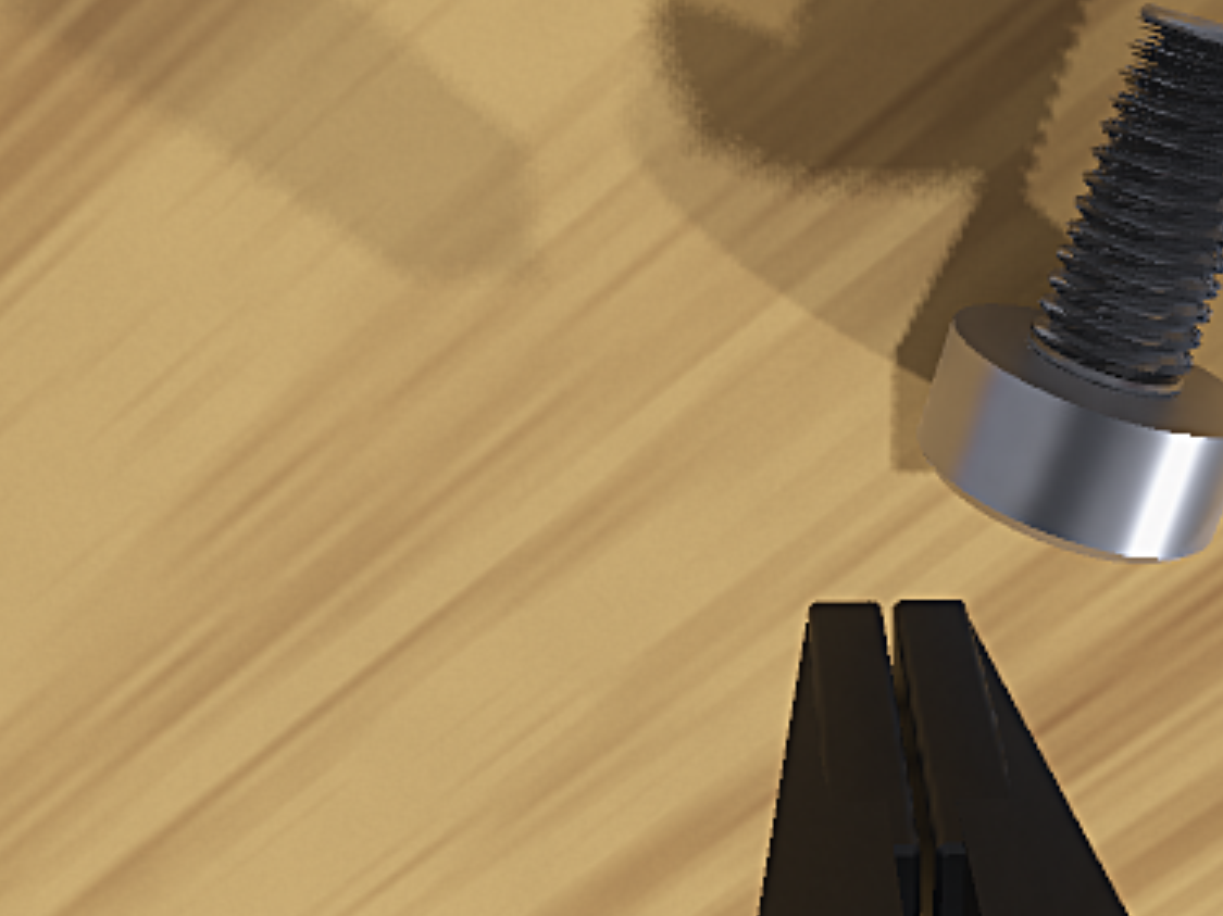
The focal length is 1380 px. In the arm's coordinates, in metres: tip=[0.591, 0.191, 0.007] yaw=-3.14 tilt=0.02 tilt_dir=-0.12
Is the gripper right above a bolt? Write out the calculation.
Bolt: at (1120, 321)
Going straight down, the gripper lands at: (866, 510)
Offset right in the image ≈ 0.022 m
Offset up in the image ≈ 0.029 m
Image right, in the arm's axes = (cos(yaw), sin(yaw)) = (cos(-3.14), sin(-3.14)) = (-1.000, -0.002)
Image up, in the arm's axes = (-sin(yaw), cos(yaw)) = (0.002, -1.000)
Move = offset right * image right + offset up * image up = 0.022 * (-1.000, -0.002) + 0.029 * (0.002, -1.000) = (-0.022, -0.029) m
New position = tip + move = (0.591, 0.191) + (-0.022, -0.029) = (0.569, 0.162) m
Distance to move = sqrt((-0.022)^2 + (-0.029)^2) = 0.036 m
Lined up (within 0.02 m)? 0.036 >= 0.02, so no
